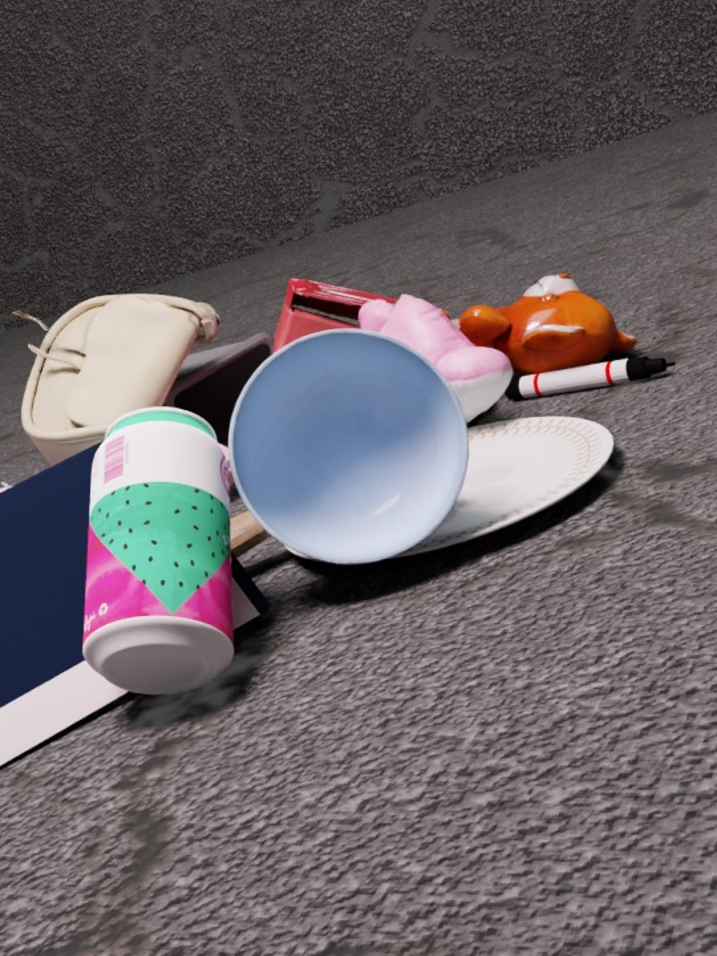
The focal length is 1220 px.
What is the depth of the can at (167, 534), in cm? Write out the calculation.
Opposite edges: (167, 407), (156, 695)
True span ≈ 17.8 cm
Span in pixels = √((167 − 156)² + (695 − 407)²) = 288 px
Distance = focal length × true span / span in pixels = 1220 × 17.8 / 288 = 75.4 cm
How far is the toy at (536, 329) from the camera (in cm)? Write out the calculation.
Opposite edges: (458, 320), (636, 341)
True span ≈ 16.0 cm
Span in pixels = √((636 − 458)² + (341 − 320)²) = 179 px
Distance = focal length × true span / span in pixels = 1220 × 16.0 / 179 = 109.1 cm
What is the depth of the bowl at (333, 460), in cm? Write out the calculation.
Opposite edges: (228, 445), (468, 445)
True span ≈ 15.8 cm
Span in pixels = 468 − 228 = 240 px
Distance = focal length × true span / span in pixels = 1220 × 15.8 / 240 = 80.3 cm
